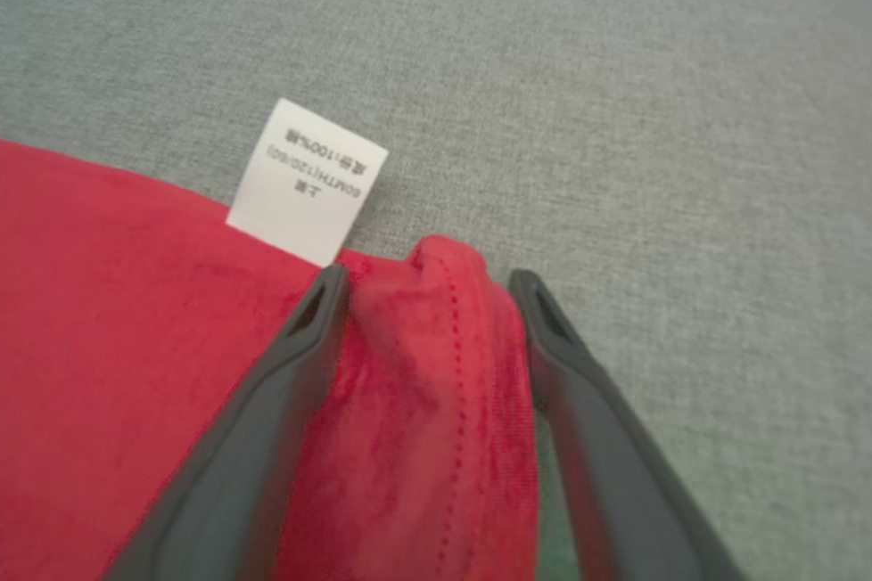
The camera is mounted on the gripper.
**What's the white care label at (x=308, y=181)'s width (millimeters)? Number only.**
27

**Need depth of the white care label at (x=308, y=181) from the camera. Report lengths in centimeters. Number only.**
9.5

